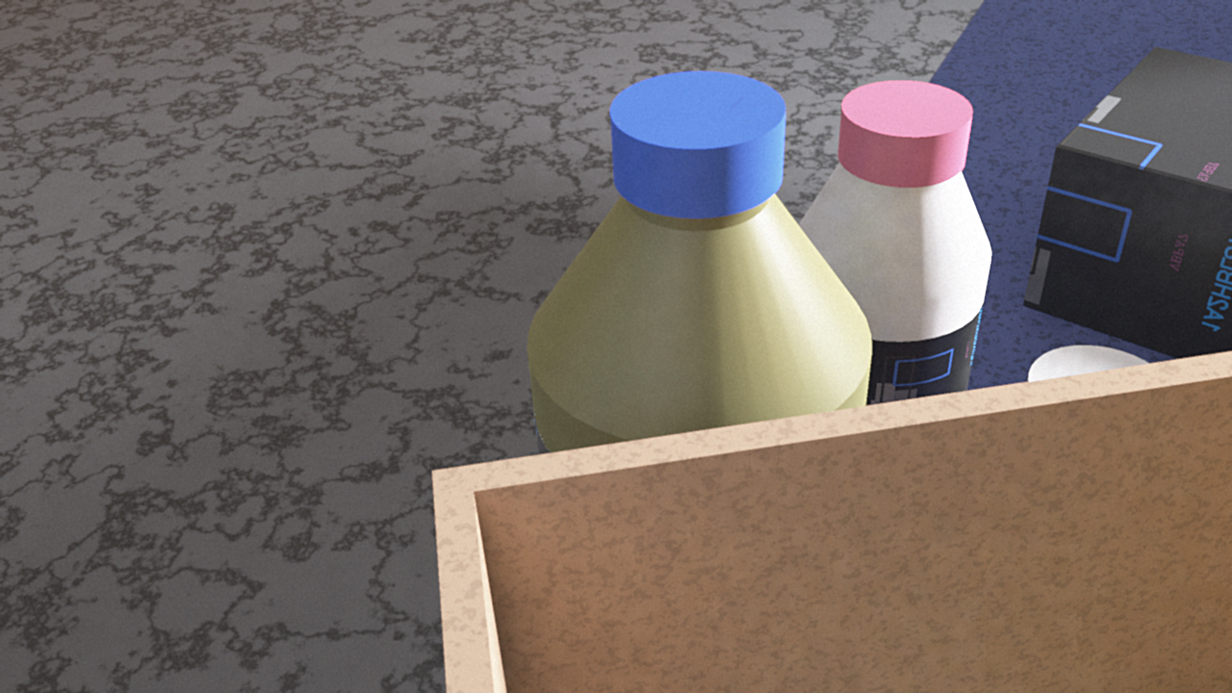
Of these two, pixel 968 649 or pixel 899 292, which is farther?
pixel 899 292

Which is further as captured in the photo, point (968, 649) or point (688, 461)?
point (968, 649)

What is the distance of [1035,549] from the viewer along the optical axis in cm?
21.3

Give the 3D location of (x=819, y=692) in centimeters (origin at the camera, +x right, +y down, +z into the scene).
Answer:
(4.0, 6.9, 22.8)

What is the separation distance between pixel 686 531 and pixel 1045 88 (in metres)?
0.44

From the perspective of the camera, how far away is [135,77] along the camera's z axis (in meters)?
2.29

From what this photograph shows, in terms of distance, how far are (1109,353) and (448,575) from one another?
0.26m

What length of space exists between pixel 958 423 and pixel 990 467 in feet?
0.04

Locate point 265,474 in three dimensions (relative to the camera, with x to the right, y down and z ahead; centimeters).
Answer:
(-41.1, 14.9, 134.6)

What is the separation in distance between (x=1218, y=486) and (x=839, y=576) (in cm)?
7.2

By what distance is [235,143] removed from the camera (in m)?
2.03

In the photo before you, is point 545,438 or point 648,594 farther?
point 545,438

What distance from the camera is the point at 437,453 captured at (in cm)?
136.1

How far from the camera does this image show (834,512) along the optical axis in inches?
7.76

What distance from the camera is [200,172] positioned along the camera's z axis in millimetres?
1951

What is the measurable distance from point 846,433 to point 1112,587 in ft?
0.25

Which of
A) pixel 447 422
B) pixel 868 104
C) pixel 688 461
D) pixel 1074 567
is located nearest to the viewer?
pixel 688 461

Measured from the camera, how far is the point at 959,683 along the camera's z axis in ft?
0.77

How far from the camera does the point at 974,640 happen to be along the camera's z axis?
0.743 feet

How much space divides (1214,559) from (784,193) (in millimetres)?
1617

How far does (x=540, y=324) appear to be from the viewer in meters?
0.22

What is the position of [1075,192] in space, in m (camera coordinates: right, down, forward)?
(0.152, -0.051, 0.379)

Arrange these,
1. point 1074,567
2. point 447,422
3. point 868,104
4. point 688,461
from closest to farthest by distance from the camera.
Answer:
point 688,461 < point 1074,567 < point 868,104 < point 447,422
